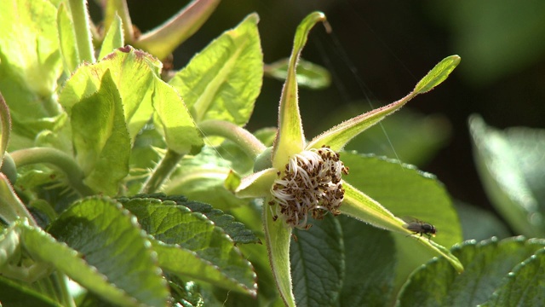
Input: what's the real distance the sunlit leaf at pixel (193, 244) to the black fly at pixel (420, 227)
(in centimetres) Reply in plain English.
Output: Roughly 4.6 centimeters.
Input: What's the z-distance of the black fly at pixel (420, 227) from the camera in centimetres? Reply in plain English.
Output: Roughly 19.4 centimeters.
